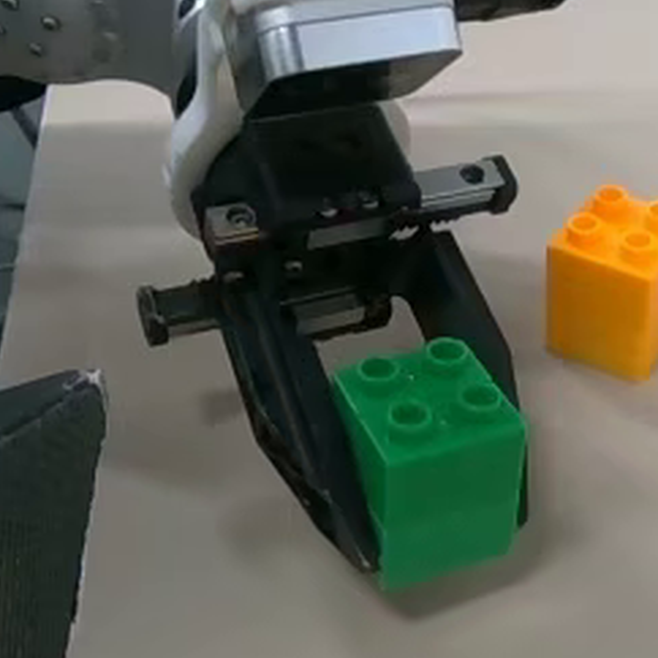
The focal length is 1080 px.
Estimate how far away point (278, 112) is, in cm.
23.4
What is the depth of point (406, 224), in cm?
25.7
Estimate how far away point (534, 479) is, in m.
0.267
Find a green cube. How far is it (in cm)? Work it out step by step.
Location: (439, 441)
Opposite edges: (416, 350), (467, 567)
Size in pixels = √((467 - 416)² + (567 - 350)²) = 223 px
Real size ≈ 4.7 cm
Distance from the camera = focal length × real size / size in pixels = 1080 × 4.7 / 223 = 22.8 cm
